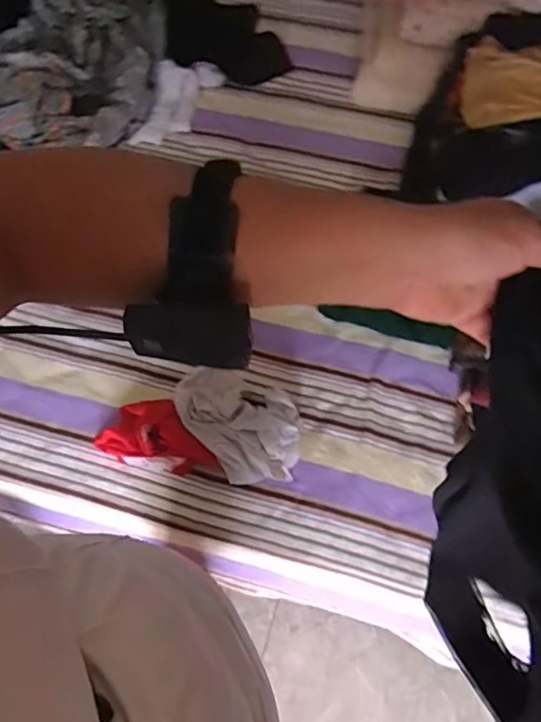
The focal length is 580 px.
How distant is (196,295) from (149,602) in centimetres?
18.3

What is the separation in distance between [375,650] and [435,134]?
1071 millimetres

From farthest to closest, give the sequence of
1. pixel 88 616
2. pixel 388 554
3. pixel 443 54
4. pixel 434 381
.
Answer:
1. pixel 443 54
2. pixel 434 381
3. pixel 388 554
4. pixel 88 616

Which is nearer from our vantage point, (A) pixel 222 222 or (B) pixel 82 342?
(A) pixel 222 222

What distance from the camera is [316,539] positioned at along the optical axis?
933 mm

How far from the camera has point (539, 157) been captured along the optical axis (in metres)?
1.101

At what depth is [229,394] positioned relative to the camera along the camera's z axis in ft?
3.254

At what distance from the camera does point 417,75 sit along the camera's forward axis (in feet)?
4.220

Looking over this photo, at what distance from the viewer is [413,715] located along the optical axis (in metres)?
1.185

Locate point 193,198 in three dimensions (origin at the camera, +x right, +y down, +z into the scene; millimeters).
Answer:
(-41, -84, 313)

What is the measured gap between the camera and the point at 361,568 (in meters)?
0.918

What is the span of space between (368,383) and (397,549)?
294 mm

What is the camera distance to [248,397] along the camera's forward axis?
100.6 centimetres

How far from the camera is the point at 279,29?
149.7 cm

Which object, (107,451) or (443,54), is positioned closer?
(107,451)

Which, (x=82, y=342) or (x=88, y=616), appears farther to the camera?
(x=82, y=342)

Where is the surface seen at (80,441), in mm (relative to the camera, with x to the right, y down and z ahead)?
(-336, 144, 994)

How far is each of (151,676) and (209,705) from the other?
3.9cm

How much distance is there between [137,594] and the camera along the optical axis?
32.9 cm

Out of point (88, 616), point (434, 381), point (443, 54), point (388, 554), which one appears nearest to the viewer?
point (88, 616)

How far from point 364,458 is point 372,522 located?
0.109 m

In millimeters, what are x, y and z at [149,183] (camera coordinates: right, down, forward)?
(-69, -99, 335)

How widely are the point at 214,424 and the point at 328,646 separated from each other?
631 millimetres
